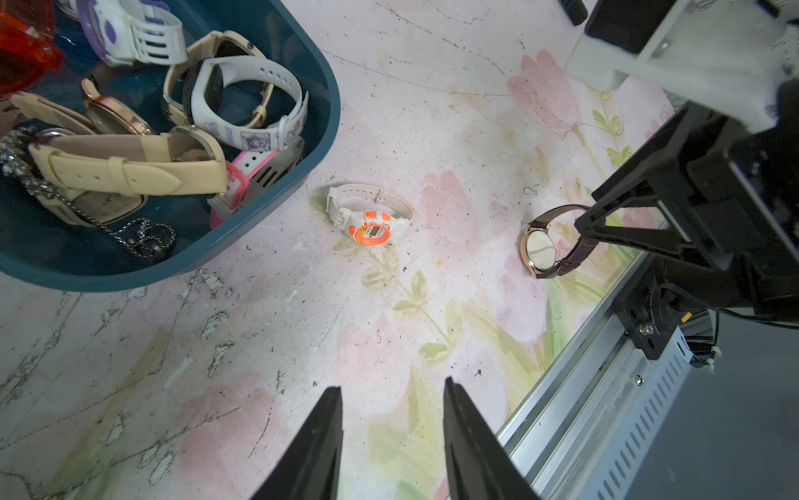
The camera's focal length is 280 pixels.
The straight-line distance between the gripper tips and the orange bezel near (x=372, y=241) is 5.1 in.
